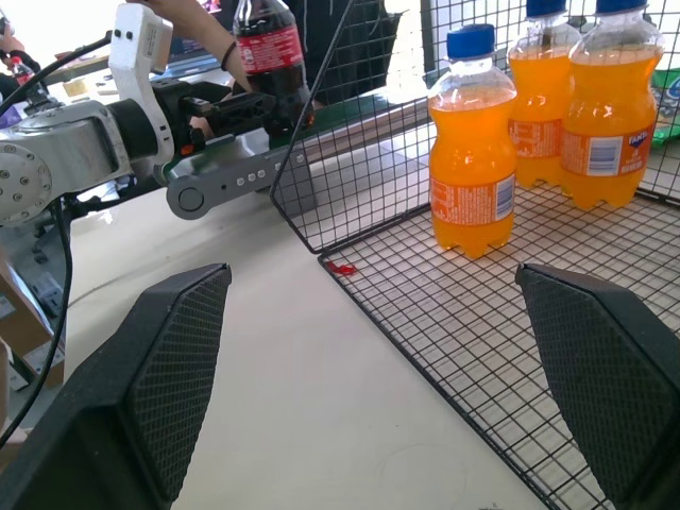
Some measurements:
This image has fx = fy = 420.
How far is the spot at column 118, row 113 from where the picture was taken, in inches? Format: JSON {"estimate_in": 13.2}
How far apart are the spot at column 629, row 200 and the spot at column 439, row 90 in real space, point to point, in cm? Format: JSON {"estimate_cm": 19.3}
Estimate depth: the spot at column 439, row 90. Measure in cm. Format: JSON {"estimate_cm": 28.2}
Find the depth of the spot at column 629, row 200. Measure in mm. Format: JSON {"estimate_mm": 342}
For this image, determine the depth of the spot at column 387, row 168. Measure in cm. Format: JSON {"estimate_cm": 47.1}
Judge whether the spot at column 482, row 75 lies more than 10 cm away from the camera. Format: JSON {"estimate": true}
